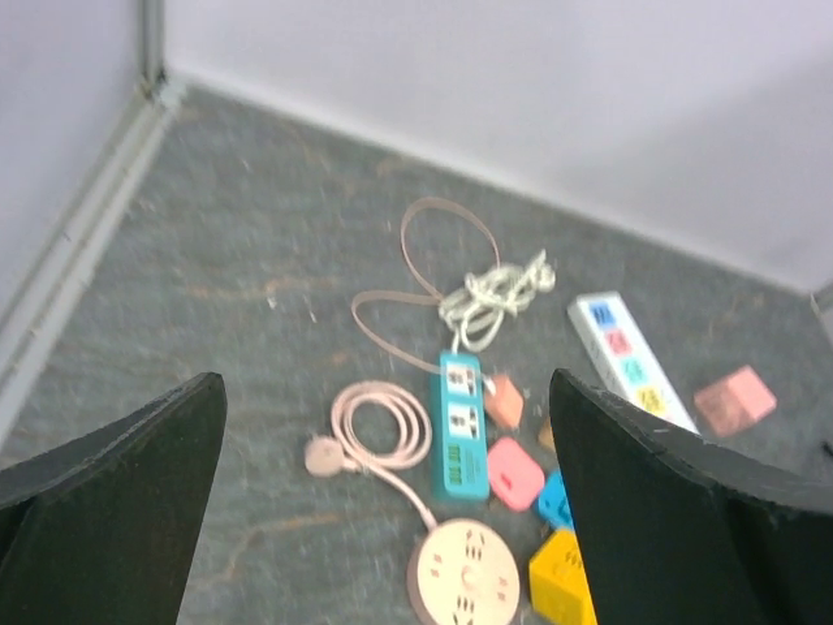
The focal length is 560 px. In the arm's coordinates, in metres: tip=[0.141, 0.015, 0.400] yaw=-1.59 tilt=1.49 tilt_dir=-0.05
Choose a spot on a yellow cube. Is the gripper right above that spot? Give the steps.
Yellow cube: at (557, 589)
Going straight down, the gripper lands at: (236, 598)
Offset right in the image ≈ 0.269 m
Offset up in the image ≈ 0.010 m
Image right, in the arm's axes = (cos(yaw), sin(yaw)) = (cos(-1.59), sin(-1.59)) = (-0.019, -1.000)
Image up, in the arm's axes = (-sin(yaw), cos(yaw)) = (1.000, -0.019)
Move = offset right · image right + offset up · image up = 0.269 · (-0.019, -1.000) + 0.010 · (1.000, -0.019) = (0.005, -0.269) m
Goal = tip + move = (0.141, 0.015) + (0.005, -0.269) = (0.146, -0.254) m
Distance to move = √(0.005² + (-0.269)²) = 0.269 m
Lined up (within 0.02 m)? 0.269 ≥ 0.02, so no
